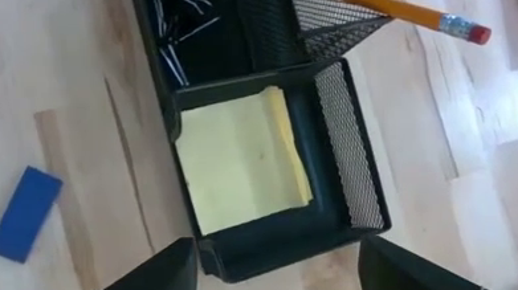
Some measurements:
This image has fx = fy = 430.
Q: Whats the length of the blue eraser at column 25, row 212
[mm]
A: About 51 mm.
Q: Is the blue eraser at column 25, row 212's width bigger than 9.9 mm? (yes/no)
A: Yes.
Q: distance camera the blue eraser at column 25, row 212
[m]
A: 0.233 m, roughly.
